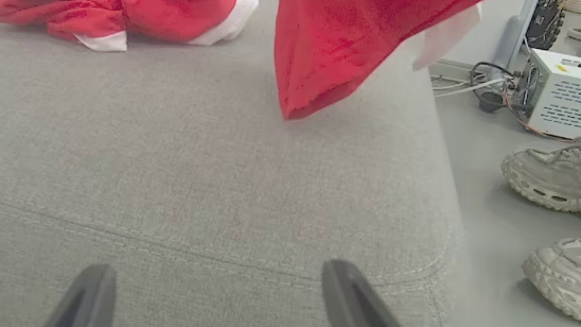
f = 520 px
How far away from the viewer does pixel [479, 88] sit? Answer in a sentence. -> In camera coordinates, pixel [479, 88] has a depth of 160.2 centimeters.
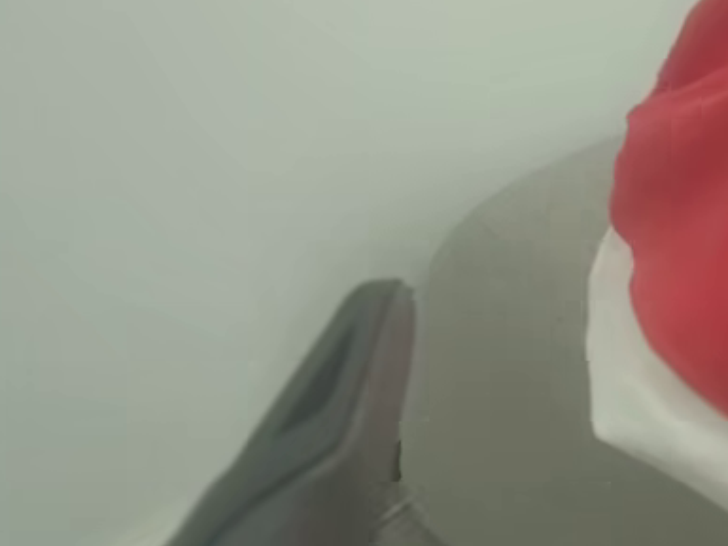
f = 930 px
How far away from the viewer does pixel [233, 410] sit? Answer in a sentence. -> In camera coordinates, pixel [233, 410] has a depth of 71.1 centimeters.
